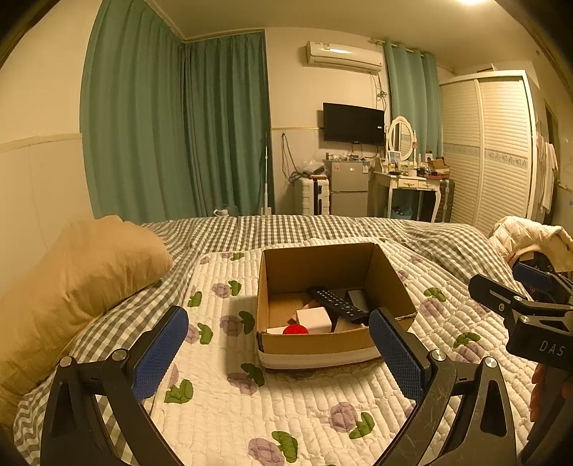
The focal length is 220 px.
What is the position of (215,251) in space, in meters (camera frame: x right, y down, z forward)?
(-0.172, 0.015, 0.589)

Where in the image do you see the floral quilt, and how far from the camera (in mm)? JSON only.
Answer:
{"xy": [287, 405], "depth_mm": 238}

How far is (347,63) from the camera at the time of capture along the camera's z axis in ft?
5.533

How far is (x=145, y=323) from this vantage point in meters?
0.261

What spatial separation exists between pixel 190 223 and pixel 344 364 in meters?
0.657

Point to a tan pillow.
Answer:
(78, 280)

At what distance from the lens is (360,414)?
220 mm

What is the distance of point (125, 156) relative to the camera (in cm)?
105.1

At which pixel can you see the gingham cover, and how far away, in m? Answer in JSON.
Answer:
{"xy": [250, 229], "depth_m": 0.687}

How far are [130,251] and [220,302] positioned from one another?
0.197m

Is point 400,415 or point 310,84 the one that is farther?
point 310,84

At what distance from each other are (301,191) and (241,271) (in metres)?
1.625

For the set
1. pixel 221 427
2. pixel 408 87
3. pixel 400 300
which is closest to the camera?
pixel 221 427

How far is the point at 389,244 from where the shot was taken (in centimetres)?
56.8

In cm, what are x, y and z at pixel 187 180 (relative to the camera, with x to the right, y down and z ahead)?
(-97.8, -70.8, 219.1)

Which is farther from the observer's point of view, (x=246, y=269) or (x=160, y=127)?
(x=160, y=127)

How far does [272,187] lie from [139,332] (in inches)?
88.72

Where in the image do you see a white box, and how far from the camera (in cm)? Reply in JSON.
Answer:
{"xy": [313, 318], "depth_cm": 34.0}

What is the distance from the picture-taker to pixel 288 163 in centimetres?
226.1

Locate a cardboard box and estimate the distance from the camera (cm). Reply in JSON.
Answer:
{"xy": [333, 283], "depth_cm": 44.1}

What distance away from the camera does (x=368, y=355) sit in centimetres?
28.0

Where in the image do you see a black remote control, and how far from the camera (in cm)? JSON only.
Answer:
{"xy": [338, 300], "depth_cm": 36.4}

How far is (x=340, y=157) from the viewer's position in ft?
6.684
